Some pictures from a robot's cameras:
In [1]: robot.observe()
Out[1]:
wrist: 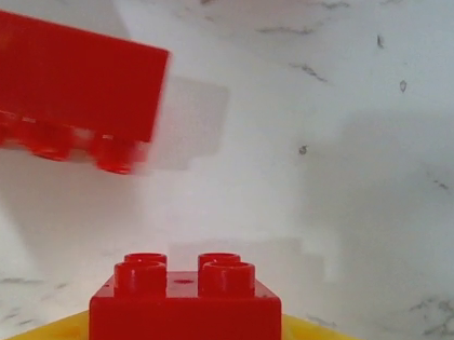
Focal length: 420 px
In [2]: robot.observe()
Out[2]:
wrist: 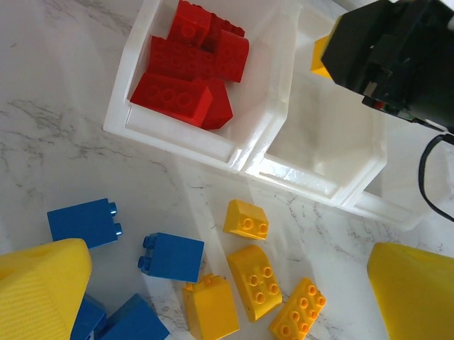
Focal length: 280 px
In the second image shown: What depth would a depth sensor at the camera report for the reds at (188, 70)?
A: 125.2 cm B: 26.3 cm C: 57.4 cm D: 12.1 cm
B

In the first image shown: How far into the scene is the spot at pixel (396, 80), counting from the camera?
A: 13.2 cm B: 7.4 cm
A

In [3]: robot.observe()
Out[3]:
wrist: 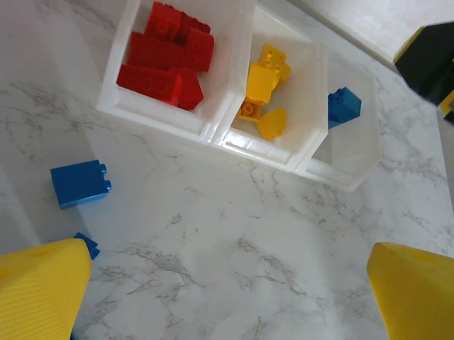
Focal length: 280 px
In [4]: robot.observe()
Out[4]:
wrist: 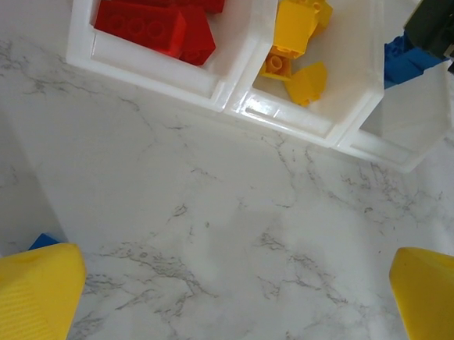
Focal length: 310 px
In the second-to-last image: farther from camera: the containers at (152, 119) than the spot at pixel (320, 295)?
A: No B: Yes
A

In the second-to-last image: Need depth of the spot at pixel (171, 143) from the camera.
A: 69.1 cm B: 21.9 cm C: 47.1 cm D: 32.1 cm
D

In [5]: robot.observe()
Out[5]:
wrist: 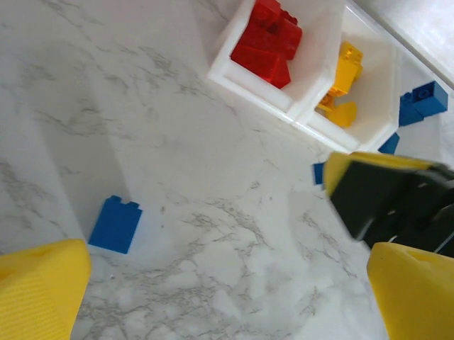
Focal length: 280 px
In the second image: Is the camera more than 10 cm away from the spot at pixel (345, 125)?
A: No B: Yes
B

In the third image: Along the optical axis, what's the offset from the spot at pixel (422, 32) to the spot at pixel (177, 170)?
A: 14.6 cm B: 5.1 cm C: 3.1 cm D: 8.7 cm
D

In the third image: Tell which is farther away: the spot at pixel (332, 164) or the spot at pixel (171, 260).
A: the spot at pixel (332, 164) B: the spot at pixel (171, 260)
A

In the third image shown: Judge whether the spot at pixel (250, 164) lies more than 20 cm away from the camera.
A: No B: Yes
B

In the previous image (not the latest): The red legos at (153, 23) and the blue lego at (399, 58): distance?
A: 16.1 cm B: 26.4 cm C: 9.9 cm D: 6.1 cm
B

